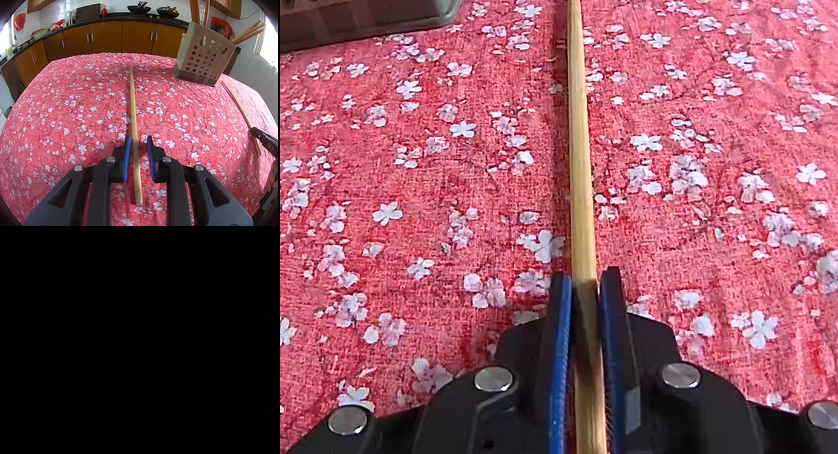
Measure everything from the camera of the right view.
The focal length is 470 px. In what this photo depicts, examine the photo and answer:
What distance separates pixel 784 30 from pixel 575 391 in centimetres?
17.9

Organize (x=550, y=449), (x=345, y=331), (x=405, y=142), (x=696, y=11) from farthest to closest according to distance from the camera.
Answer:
(x=696, y=11) > (x=405, y=142) > (x=345, y=331) > (x=550, y=449)

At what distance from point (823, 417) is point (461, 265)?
0.105 metres

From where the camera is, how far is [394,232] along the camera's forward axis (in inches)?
5.86

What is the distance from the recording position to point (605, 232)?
0.140 metres

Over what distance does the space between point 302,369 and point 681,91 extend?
16.4cm

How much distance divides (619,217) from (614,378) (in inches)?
2.77

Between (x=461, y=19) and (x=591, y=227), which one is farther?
(x=461, y=19)

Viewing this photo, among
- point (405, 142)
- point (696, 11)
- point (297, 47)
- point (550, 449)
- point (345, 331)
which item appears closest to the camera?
point (550, 449)

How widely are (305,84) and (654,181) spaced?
0.580 feet

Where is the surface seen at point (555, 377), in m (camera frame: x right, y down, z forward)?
(-0.001, 0.026, 0.079)

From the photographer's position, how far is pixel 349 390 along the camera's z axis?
0.121 meters

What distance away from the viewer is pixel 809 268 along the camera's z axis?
0.124 m

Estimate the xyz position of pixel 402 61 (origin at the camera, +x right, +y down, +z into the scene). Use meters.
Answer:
(-0.074, -0.075, 0.202)

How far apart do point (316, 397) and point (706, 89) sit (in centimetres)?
17.2

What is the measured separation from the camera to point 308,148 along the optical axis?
0.580 ft

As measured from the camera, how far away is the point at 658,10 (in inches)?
7.96

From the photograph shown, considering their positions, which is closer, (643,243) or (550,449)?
(550,449)

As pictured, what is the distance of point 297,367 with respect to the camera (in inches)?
4.95

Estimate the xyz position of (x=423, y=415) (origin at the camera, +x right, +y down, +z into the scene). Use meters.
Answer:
(-0.021, 0.030, 0.069)

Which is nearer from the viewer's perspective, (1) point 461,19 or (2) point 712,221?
(2) point 712,221

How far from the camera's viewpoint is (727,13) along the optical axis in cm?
19.7

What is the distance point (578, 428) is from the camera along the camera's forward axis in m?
0.108
